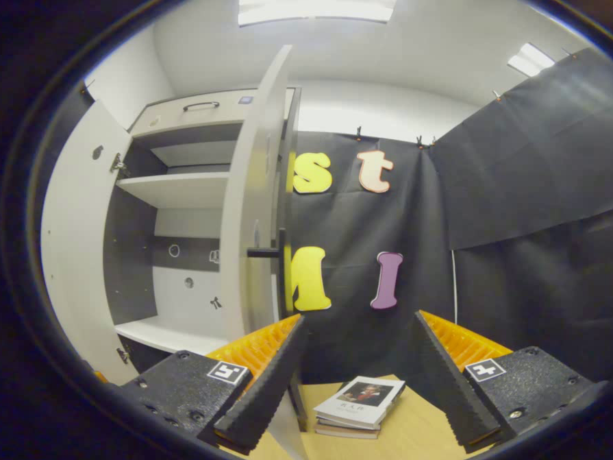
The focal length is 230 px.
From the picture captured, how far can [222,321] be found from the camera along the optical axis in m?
0.637

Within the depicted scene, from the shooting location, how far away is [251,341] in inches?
4.27

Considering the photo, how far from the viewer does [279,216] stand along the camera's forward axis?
392 millimetres

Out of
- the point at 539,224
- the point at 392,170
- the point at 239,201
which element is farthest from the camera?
the point at 392,170

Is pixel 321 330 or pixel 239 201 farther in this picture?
pixel 321 330

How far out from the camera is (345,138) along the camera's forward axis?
1.068 meters

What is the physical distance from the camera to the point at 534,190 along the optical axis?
0.409 m

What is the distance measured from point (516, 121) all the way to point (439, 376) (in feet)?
3.127

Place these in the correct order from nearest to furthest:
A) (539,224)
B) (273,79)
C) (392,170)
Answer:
(273,79), (539,224), (392,170)

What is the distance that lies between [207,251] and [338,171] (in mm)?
703

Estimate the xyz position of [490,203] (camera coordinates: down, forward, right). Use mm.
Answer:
(-120, 628, 704)

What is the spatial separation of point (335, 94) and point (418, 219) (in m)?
1.086

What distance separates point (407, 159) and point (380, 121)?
0.357 metres

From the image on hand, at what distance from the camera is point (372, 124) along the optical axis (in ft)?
3.647

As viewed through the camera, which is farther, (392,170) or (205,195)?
(392,170)

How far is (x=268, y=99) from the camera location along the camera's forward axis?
0.190 m

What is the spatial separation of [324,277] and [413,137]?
103.0 cm

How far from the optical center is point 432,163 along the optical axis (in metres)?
0.983

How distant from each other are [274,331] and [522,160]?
89.2 centimetres

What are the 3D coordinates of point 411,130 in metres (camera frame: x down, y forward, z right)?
(-0.701, 1.101, 0.606)

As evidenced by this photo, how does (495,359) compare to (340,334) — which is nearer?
(495,359)

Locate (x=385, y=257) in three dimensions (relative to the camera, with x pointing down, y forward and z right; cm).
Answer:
(13.5, 88.8, 33.7)

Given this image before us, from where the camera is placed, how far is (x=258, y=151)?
0.641 feet
